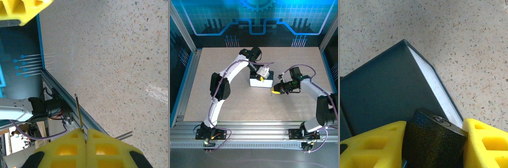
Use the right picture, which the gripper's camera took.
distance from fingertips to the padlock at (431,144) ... 1.8 centimetres
